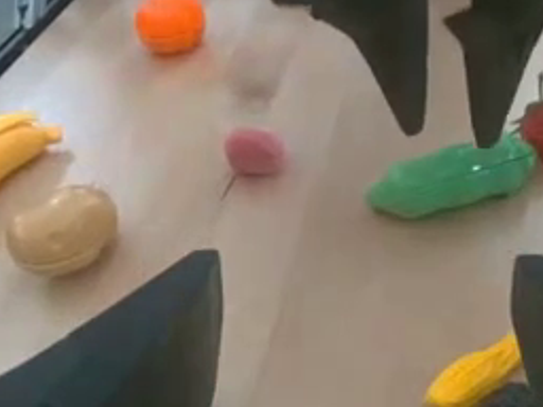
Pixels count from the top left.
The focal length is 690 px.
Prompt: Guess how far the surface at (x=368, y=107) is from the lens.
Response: Approximately 445 millimeters

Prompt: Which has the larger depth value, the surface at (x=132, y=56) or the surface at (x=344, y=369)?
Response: The surface at (x=132, y=56)

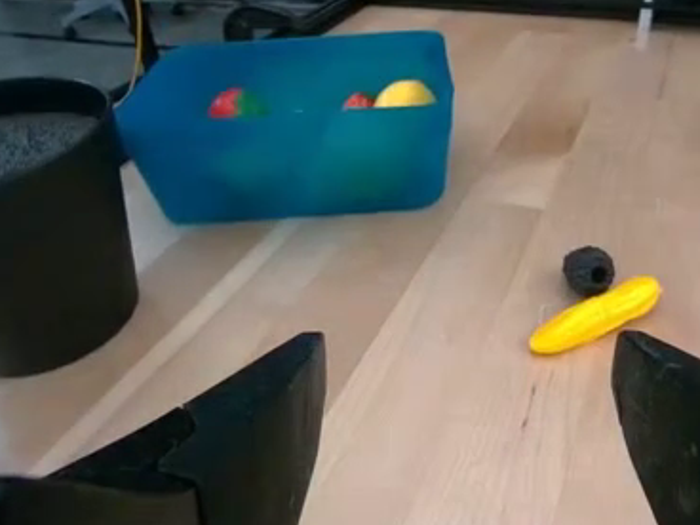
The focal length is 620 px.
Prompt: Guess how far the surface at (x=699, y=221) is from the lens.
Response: Approximately 314 millimeters

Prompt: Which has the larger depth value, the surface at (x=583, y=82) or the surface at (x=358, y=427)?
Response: The surface at (x=583, y=82)

